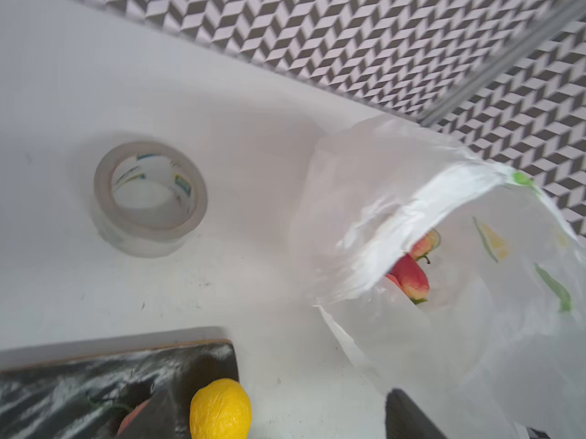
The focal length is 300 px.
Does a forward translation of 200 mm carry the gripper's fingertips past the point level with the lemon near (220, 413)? Yep.
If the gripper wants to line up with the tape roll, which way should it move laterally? left
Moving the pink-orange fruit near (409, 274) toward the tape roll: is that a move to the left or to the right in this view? left
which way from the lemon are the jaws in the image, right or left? right
